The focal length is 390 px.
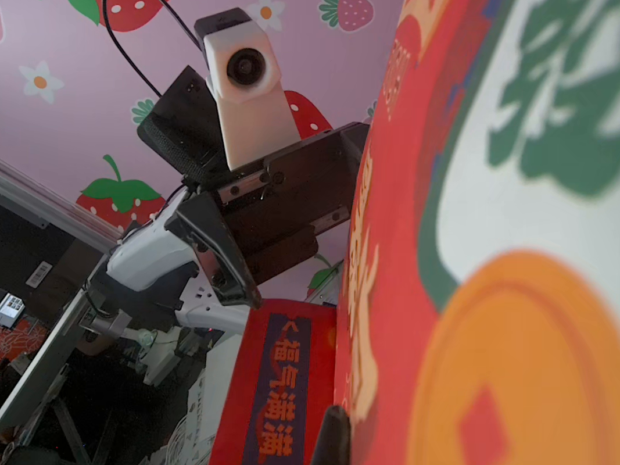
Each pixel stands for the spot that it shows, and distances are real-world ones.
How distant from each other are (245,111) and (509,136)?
194mm

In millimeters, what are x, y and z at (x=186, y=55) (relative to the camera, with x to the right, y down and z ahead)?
(-208, -285, 681)

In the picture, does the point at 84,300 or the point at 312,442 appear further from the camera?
the point at 84,300

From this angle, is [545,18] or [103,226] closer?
[545,18]

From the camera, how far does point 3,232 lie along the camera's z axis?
84.8cm

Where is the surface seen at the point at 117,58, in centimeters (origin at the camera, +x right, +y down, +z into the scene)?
(-31.8, -27.4, 67.6)

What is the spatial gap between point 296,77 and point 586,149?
0.72 m

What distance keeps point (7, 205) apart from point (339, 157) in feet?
2.82

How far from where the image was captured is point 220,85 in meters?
0.21

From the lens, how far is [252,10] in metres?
0.66

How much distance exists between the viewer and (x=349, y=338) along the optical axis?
0.369 ft

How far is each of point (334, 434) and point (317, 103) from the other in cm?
70.8

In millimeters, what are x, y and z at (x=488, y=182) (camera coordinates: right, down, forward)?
(25, -7, 52)

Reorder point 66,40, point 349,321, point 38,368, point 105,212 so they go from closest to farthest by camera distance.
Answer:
point 349,321 < point 66,40 < point 105,212 < point 38,368

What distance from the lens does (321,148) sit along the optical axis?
250 mm

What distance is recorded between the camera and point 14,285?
868mm

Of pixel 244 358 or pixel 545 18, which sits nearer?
pixel 545 18

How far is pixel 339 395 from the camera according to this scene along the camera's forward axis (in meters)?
0.12

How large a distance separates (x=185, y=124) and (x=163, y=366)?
1281 millimetres

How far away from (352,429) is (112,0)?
0.74 m

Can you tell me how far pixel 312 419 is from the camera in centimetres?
12.4

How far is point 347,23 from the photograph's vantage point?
67.6cm

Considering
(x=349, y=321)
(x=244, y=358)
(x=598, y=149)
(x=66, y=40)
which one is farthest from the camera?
(x=66, y=40)
